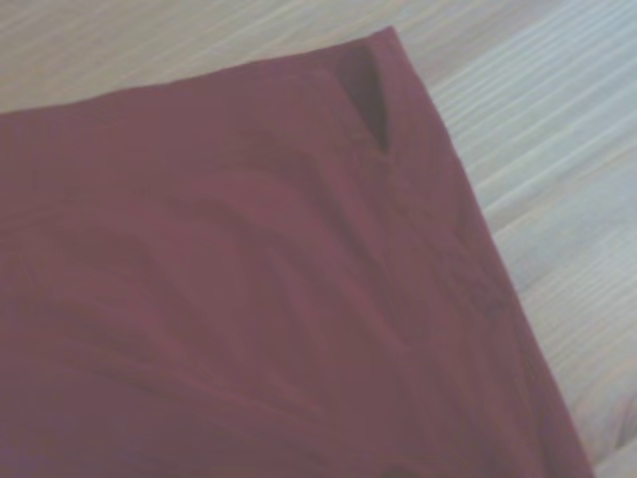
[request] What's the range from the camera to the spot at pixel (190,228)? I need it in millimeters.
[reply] 172 millimeters
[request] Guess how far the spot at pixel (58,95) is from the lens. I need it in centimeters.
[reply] 18 centimeters
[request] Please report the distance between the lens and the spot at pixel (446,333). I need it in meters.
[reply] 0.16 meters
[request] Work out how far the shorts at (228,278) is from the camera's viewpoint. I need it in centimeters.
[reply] 19 centimeters
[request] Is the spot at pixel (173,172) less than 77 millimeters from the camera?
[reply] no
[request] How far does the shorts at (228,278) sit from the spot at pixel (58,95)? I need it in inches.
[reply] 3 inches
